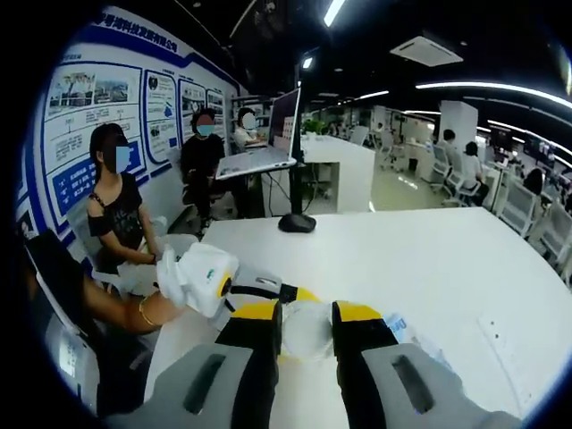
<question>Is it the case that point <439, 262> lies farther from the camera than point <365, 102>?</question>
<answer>no</answer>
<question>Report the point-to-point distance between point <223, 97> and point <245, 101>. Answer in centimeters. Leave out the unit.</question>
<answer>91</answer>
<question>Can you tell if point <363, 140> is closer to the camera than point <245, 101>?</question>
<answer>yes</answer>
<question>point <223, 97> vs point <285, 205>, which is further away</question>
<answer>point <223, 97></answer>
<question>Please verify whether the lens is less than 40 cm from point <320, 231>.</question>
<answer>no</answer>
